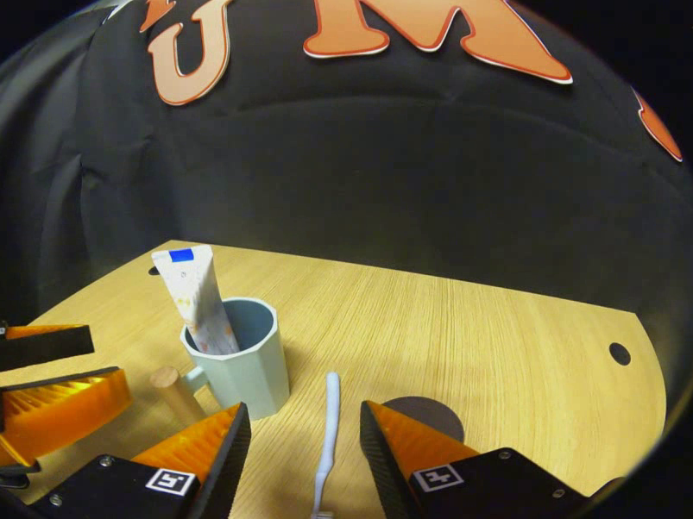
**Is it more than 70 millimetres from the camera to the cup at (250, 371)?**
Yes

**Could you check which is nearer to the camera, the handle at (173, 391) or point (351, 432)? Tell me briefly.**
Closer: the handle at (173, 391)

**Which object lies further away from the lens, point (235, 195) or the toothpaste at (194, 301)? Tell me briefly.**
That's point (235, 195).

